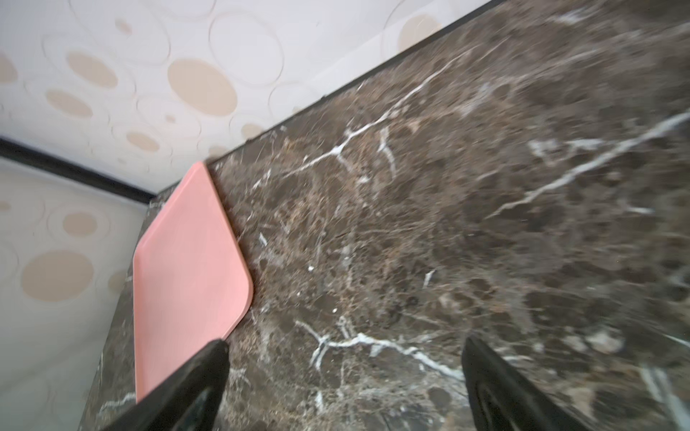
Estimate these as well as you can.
Does the end effector need a leftward or rightward shift to align with the pink tray @ (192, 280)?
A: right
B: left
B
From the fingertips, how far forward (along the gripper axis) is the pink tray @ (192, 280)?
A: 26.1cm
B: 6.5cm
C: 10.3cm
D: 16.4cm
A
